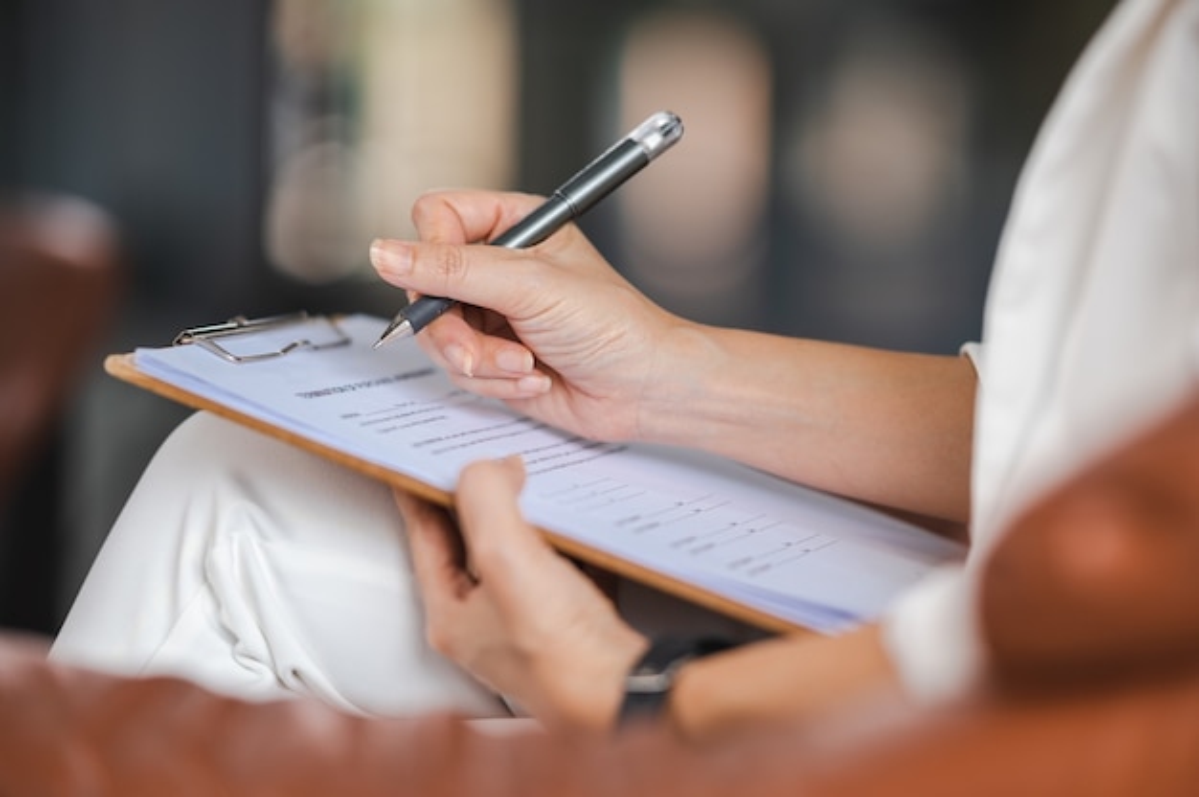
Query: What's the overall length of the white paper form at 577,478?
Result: 12.3 in
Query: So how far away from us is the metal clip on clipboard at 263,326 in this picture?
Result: 36.5 in
